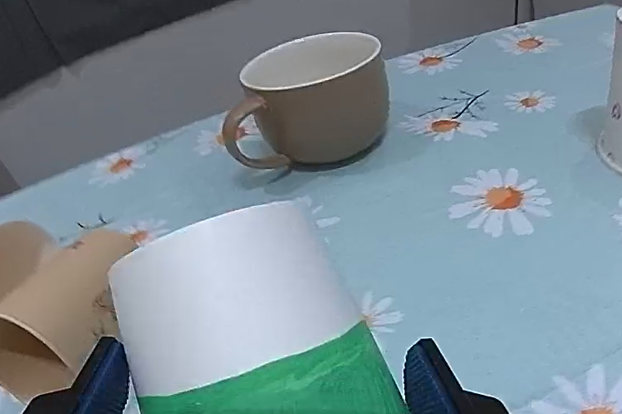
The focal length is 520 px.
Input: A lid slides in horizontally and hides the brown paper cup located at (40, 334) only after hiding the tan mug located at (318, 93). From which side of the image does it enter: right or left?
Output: right
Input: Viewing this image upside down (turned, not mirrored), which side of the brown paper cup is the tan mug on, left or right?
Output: left
